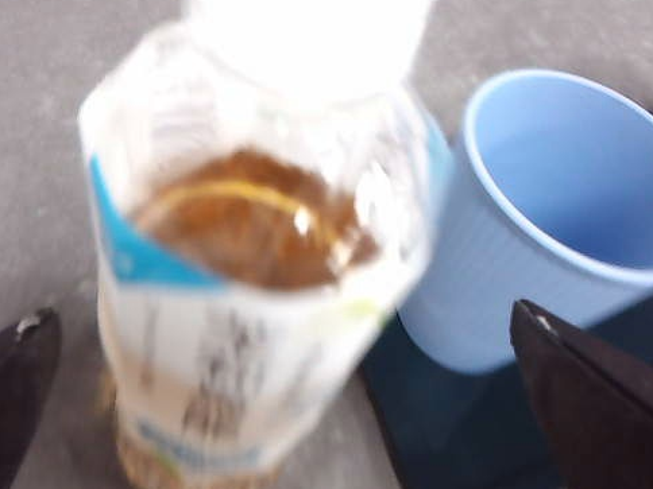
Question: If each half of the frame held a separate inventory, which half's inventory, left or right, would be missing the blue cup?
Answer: Left

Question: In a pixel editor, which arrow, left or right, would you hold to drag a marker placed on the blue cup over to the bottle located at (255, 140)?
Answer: Left

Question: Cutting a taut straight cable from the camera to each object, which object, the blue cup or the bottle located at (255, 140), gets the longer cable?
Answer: The blue cup

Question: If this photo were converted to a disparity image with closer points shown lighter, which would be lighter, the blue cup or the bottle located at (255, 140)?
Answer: The bottle

